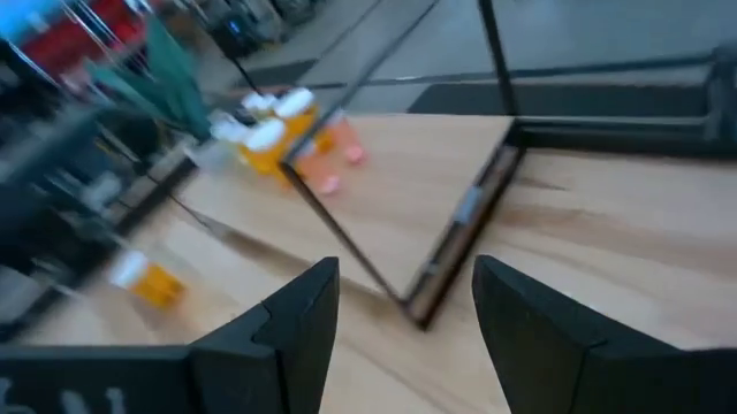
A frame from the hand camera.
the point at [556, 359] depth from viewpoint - 0.064 m
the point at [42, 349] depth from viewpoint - 0.037 m
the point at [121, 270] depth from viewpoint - 0.430 m
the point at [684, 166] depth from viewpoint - 0.278 m
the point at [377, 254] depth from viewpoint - 0.295 m
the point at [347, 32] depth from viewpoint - 3.709 m
